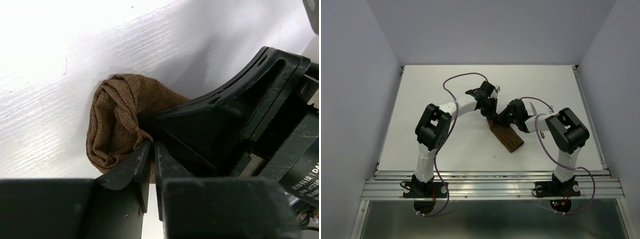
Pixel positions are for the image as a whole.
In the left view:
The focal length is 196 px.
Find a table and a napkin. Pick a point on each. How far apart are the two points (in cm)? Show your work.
Table: pixel (60, 49), depth ≈ 13.2 cm
Napkin: pixel (112, 120), depth ≈ 15.0 cm
Difference across the image ≈ 5.7 cm
Depth difference = 15.0 − 13.2 = 1.8 cm
Distance = √(difference across the image² + depth difference²) = √(5.7² + 1.8²) = 6.0 cm
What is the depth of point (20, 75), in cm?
12.8
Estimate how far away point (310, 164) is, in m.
0.103
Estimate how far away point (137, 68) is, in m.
0.156
